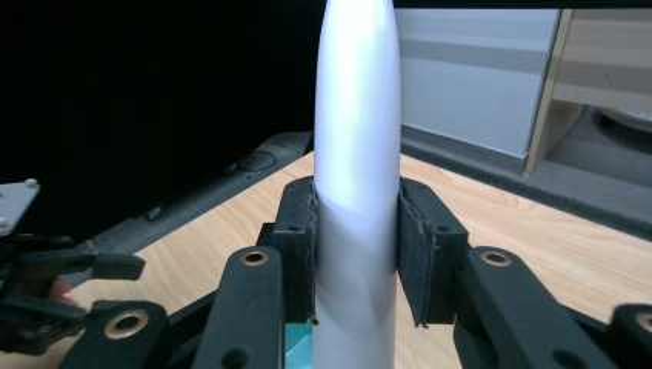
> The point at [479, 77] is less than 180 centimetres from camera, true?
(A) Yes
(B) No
A
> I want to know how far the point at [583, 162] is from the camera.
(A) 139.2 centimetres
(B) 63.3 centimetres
A
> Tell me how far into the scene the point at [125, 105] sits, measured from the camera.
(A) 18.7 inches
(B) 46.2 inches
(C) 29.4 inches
B
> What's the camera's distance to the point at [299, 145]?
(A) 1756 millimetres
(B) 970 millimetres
A
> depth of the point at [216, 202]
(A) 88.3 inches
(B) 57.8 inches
B
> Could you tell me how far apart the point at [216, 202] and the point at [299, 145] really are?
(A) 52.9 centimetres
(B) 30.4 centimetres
A
